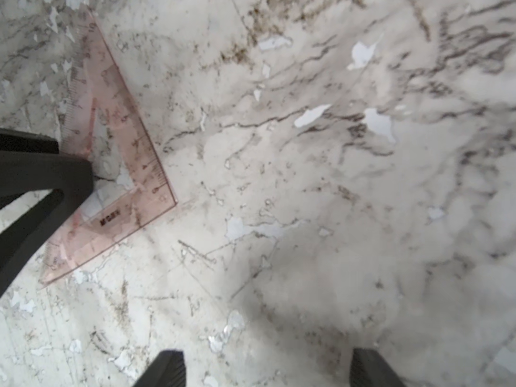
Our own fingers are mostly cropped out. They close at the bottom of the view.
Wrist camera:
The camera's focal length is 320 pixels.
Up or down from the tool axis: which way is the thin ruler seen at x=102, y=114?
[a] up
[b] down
a
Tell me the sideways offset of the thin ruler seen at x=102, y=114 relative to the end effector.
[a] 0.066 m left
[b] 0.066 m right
a
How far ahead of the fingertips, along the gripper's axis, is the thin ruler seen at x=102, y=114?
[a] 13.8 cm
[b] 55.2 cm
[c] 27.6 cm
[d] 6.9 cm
d
